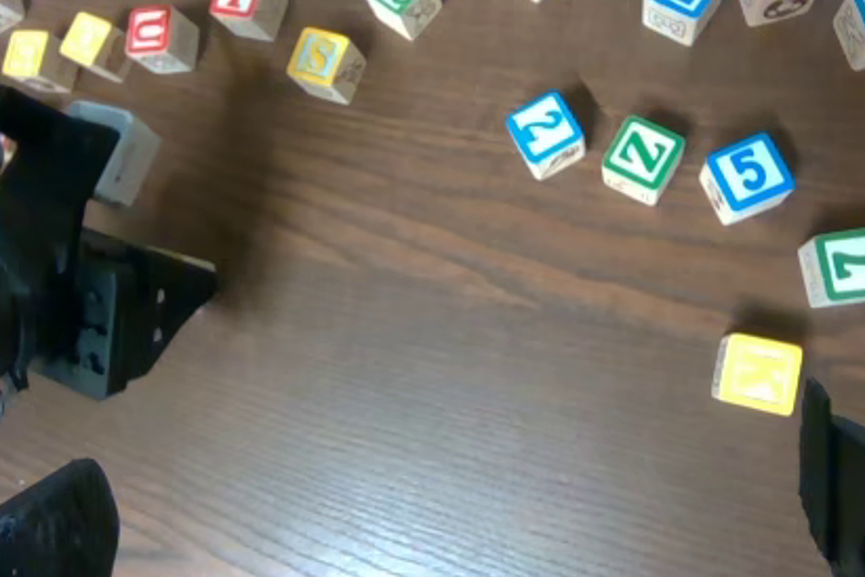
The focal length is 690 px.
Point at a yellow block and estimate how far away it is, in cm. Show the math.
Pixel: (758, 375)
Edges: (751, 406), (764, 340)
Apparent size = √((764 − 751)² + (406 − 340)²) = 67 px
Real size ≈ 2.9 cm
Distance = focal length × real size ÷ apparent size = 690 × 2.9 ÷ 67 = 29.9 cm
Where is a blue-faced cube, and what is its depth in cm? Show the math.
Pixel: (748, 182)
Edges: (733, 146), (760, 210)
Apparent size = √((760 − 733)² + (210 − 146)²) = 69 px
Real size ≈ 3.2 cm
Distance = focal length × real size ÷ apparent size = 690 × 3.2 ÷ 69 = 32.0 cm
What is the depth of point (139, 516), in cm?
39.5
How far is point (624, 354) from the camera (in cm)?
34.2
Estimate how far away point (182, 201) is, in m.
0.426
